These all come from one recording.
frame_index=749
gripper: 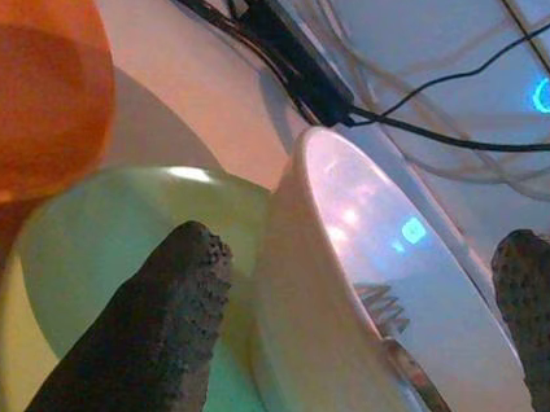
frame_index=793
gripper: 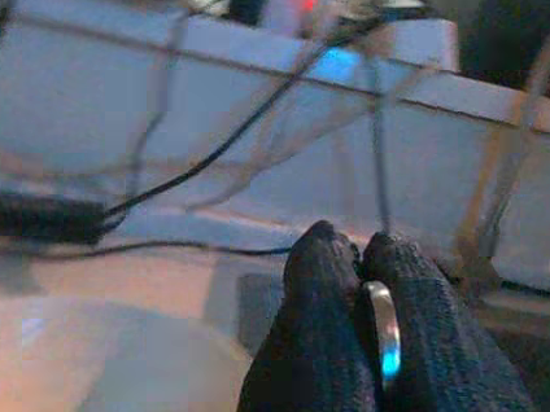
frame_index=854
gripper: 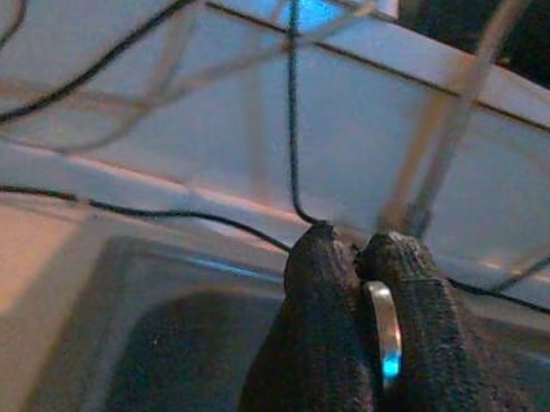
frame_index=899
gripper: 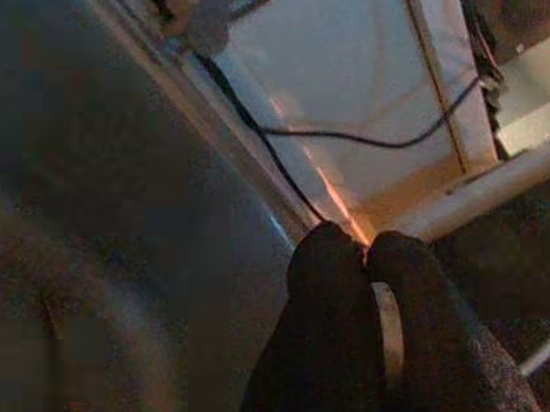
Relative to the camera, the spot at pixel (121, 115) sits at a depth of 390 millimeters.
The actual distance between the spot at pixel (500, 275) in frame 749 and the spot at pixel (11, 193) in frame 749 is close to 128 millimeters.
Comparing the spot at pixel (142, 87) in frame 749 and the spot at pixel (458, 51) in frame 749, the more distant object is the spot at pixel (458, 51) in frame 749.
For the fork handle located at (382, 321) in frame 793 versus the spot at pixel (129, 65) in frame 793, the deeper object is the spot at pixel (129, 65) in frame 793.
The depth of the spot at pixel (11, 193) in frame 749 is 150 millimeters.
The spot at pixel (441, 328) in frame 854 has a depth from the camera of 66 millimeters.
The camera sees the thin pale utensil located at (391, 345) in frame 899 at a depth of 67 millimeters.
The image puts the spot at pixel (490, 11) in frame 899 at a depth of 536 millimeters.
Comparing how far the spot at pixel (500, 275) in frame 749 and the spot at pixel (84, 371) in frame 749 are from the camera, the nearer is the spot at pixel (84, 371) in frame 749.
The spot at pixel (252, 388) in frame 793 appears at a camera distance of 66 millimeters.
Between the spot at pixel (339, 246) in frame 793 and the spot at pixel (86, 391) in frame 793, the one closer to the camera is the spot at pixel (339, 246) in frame 793.
